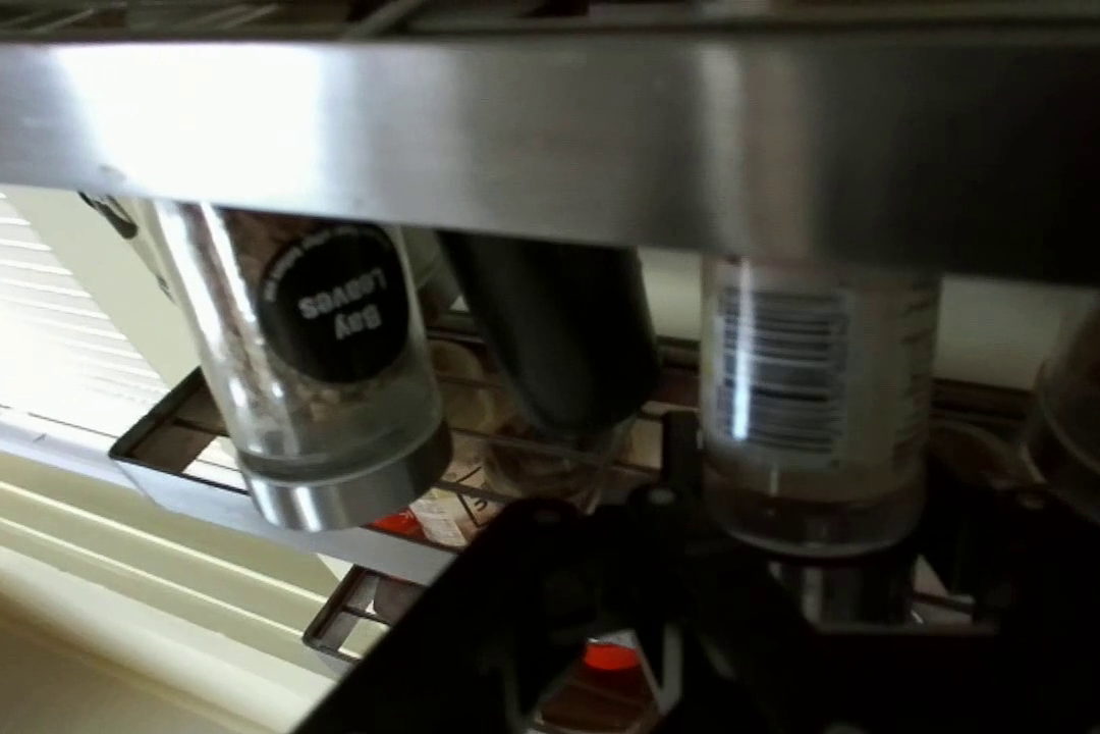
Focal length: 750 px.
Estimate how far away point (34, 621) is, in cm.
154.6
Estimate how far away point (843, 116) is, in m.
0.07
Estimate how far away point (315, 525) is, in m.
0.15
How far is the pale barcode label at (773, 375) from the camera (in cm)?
12.5
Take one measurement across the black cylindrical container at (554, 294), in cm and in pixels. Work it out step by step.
True span: about 3.6 cm
Edge pixels: (484, 338), (647, 306)
Span in the image = sqrt((647 - 484)^2 + (338 - 306)^2) = 166 px
